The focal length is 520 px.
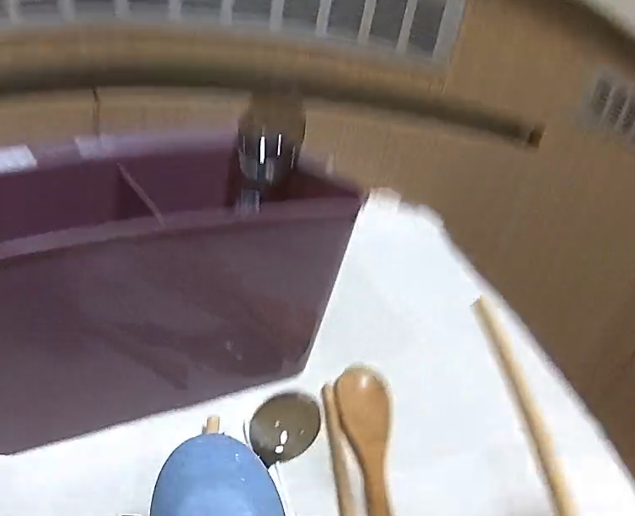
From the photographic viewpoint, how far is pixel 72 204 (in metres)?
0.233

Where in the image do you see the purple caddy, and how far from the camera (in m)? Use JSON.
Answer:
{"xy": [130, 295], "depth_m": 0.194}

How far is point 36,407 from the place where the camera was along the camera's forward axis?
0.189m

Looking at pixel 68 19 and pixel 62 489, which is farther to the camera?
pixel 68 19

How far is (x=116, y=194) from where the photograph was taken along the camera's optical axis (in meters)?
0.245

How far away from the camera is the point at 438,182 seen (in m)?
0.525

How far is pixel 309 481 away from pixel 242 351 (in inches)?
2.78

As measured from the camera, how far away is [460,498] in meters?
0.235

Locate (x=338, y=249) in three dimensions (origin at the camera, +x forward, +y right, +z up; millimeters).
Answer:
(251, 10, 4)

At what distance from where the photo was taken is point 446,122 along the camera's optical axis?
19.43 inches

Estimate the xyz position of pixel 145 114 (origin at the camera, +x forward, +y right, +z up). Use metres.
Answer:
(0.381, -0.126, 0.116)

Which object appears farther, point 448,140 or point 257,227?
point 448,140

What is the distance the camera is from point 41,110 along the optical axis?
34.5cm

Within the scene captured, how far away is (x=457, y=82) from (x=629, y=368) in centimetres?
67.1

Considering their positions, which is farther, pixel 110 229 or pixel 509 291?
pixel 509 291

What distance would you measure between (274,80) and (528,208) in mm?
344

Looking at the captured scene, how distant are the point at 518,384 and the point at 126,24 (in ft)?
1.198

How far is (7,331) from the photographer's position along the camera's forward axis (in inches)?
6.58
